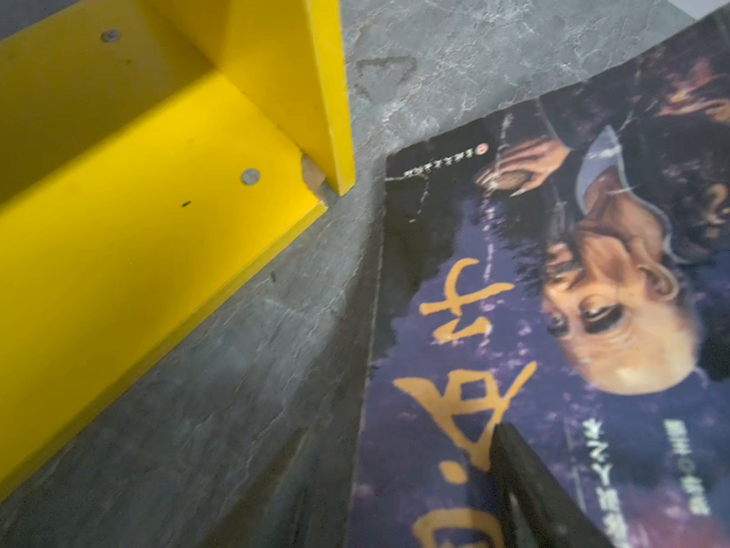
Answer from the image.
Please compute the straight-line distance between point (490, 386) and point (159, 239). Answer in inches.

6.5 in

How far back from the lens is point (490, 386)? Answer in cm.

10.2 cm

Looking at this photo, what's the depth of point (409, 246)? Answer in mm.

143 mm

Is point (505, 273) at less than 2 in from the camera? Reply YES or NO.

NO

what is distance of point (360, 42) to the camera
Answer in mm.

216 mm

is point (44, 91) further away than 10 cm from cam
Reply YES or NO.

YES

